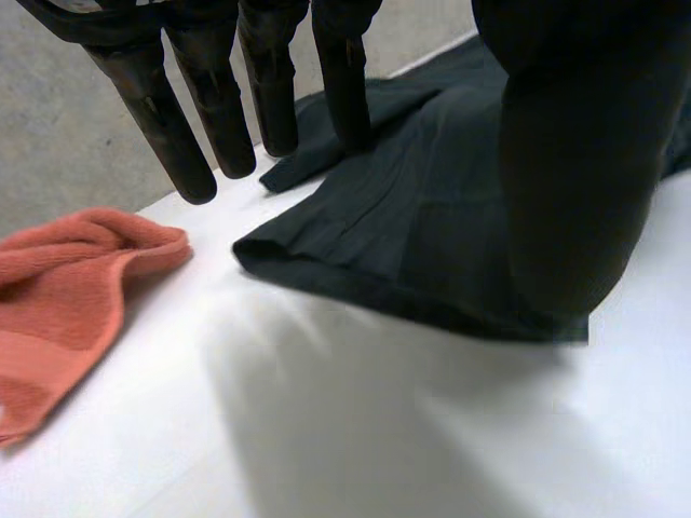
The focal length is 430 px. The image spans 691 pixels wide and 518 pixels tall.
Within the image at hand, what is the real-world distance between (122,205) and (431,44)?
59.6 centimetres

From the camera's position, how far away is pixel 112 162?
1.947ft

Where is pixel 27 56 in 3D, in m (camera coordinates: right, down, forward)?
(-0.393, -0.254, 0.518)

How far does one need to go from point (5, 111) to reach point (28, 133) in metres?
0.031

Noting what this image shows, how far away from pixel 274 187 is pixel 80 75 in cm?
33.5

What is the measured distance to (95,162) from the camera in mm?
584

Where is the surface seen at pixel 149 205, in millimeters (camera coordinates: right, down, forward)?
(-294, -85, 630)

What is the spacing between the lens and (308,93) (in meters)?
0.693

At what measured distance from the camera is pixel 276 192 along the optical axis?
0.441m

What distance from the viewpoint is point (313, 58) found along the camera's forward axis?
0.678 meters

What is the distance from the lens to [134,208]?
623 millimetres

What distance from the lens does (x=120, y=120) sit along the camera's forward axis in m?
0.583

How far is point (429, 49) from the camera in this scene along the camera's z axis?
2.526 feet

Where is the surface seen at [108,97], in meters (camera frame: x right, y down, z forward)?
(-0.322, -0.224, 0.568)

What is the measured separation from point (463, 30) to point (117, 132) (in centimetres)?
63.1

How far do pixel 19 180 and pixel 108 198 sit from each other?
0.338 feet

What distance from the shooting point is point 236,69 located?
0.632 meters

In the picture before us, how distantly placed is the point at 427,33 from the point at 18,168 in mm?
675
